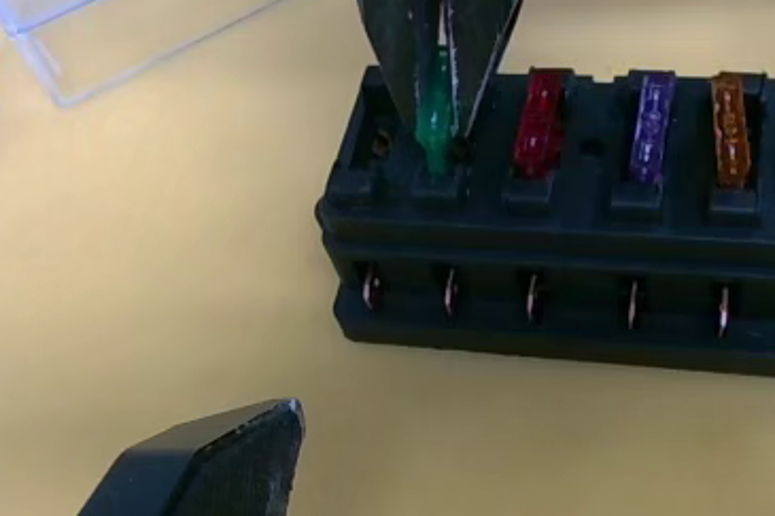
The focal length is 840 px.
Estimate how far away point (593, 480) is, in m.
0.143
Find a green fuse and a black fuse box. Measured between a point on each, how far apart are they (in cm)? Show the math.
Green fuse: pixel (436, 109), depth ≈ 13.0 cm
Black fuse box: pixel (582, 262), depth ≈ 13.7 cm
Difference across the image ≈ 3.3 cm
Depth difference = 13.7 − 13.0 = 0.7 cm
Straight-line distance = √(difference across the image² + depth difference²) = √(3.3² + 0.7²) = 3.4 cm
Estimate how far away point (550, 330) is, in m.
0.146
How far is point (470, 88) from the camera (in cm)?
12.5
